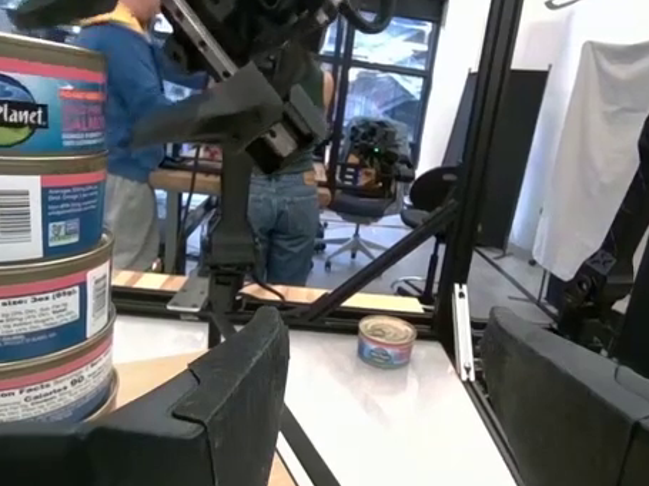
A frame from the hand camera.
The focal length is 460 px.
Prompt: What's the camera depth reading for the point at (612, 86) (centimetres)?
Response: 285.6 centimetres

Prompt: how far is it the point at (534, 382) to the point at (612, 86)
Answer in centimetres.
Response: 345.8 centimetres

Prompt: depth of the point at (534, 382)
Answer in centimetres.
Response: 7.9 centimetres

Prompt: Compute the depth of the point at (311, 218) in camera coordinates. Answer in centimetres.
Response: 179.1 centimetres

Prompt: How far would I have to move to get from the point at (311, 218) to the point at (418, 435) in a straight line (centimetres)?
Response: 130.2 centimetres

